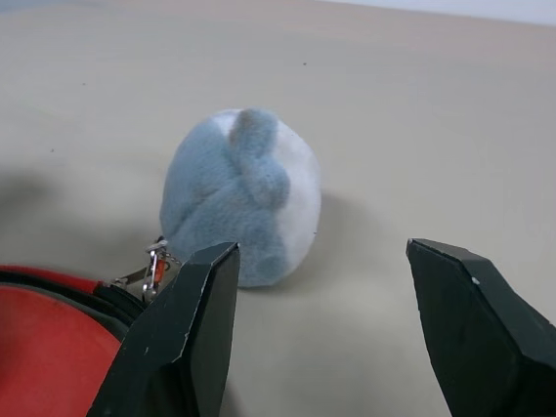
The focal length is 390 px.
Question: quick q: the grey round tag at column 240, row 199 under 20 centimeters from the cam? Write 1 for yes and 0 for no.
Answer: 1

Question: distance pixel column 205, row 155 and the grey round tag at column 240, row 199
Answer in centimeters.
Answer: 2.2 centimeters.

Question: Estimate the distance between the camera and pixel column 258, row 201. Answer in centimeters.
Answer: 13.9 centimeters.

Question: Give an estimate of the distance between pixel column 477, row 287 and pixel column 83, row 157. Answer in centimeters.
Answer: 27.1 centimeters.

